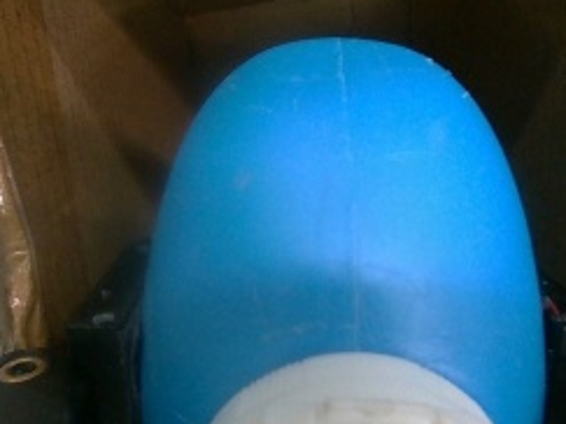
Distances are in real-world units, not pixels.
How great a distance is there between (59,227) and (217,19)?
0.152m

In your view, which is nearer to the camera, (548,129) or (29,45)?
(29,45)

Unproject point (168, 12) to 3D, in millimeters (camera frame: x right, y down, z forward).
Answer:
(-39, -68, 175)

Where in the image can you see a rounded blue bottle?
[341, 201]

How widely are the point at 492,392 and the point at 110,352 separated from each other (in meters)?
0.051

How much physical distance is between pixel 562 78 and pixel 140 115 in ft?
0.310

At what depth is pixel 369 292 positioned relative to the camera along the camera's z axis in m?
0.064

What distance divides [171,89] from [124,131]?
53 millimetres

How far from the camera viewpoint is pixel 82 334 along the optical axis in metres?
0.066

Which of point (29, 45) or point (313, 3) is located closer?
point (29, 45)

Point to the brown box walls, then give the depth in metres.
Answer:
[61, 143], 0.084 metres

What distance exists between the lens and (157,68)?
0.151 m

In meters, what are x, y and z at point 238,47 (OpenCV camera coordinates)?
(-0.019, -0.068, 0.212)

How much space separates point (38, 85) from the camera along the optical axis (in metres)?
0.078

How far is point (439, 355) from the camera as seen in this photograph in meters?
0.065

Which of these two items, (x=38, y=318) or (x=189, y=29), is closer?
(x=38, y=318)

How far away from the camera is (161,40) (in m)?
0.162

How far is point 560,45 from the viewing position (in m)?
0.098

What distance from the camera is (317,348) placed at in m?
0.063
